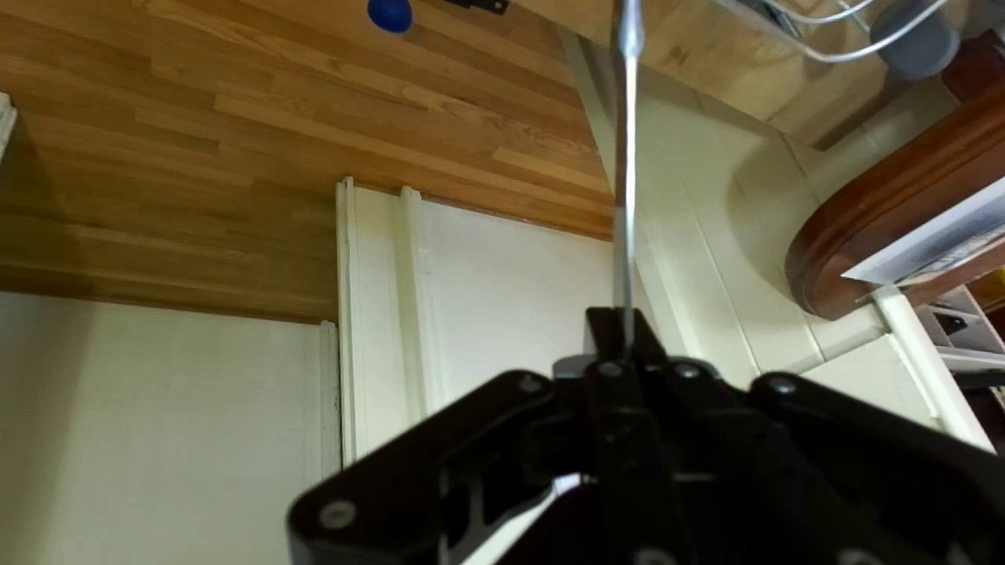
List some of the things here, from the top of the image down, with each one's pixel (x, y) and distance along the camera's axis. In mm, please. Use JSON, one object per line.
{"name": "brown wooden shelf", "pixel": [963, 153], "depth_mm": 443}
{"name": "white paper", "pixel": [983, 212], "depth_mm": 508}

